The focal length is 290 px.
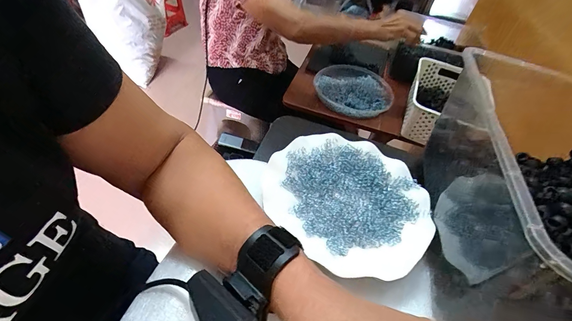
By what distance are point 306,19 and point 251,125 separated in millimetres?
540

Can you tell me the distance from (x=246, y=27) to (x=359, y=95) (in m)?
0.42

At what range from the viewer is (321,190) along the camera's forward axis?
1.097ft

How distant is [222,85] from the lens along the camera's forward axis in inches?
44.46

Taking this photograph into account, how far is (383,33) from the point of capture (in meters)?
0.82

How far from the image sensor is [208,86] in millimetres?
1157

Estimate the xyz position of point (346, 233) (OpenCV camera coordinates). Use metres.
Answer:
(0.062, 0.075, 0.299)

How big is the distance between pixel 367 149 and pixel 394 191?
0.219 ft

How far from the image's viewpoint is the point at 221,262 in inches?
9.36

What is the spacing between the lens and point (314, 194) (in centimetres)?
33.0

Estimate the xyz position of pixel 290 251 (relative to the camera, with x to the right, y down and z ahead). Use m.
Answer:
(0.003, 0.063, 0.204)

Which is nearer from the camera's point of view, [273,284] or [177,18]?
[273,284]

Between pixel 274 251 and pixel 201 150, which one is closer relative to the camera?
pixel 274 251

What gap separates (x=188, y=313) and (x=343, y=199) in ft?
0.62

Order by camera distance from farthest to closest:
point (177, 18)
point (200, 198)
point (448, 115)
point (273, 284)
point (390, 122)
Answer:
point (177, 18) > point (390, 122) > point (448, 115) > point (200, 198) > point (273, 284)

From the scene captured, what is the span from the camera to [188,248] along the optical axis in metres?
0.26

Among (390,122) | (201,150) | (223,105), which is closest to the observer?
(201,150)

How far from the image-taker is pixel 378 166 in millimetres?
362

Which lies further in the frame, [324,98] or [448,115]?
[324,98]

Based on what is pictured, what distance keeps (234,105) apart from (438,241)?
3.228ft

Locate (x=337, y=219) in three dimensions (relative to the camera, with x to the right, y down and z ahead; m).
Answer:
(0.054, 0.062, 0.309)

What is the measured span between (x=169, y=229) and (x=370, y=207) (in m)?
0.21

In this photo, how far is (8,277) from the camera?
17.2 centimetres
